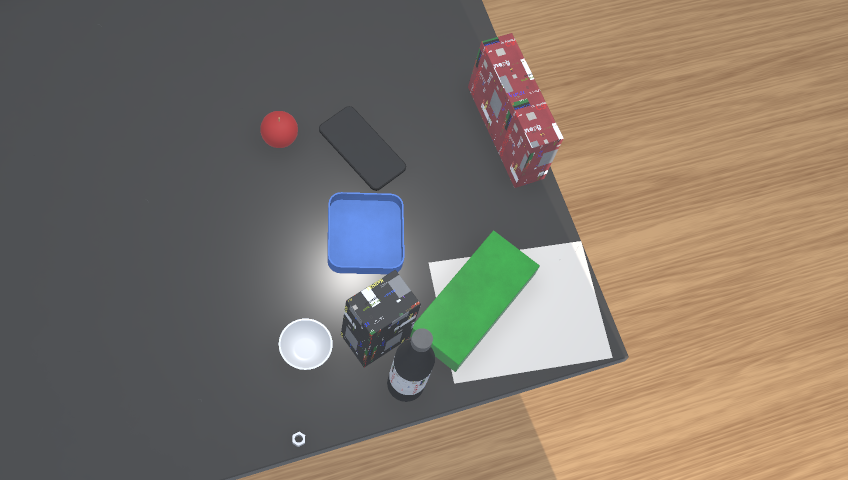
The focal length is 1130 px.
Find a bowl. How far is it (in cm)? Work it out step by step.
Location: (305, 344)
Edges: (279, 344), (332, 344)
Apparent size = 332 - 279 = 53 px
Actual size ≈ 8.4 cm
Depth = focal length * actual size / apparent size = 1130 * 8.4 / 53 = 179.1 cm
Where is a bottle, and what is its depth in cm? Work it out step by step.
Location: (411, 366)
Edges: (394, 358), (430, 370)
Apparent size = sqrt((430 - 394)^2 + (370 - 358)^2) = 38 px
Actual size ≈ 5.6 cm
Depth = focal length * actual size / apparent size = 1130 * 5.6 / 38 = 166.5 cm
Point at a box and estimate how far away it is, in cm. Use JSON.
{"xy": [379, 318], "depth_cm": 166.8}
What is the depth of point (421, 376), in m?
1.668
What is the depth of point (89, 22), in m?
1.997
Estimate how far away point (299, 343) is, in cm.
180.5
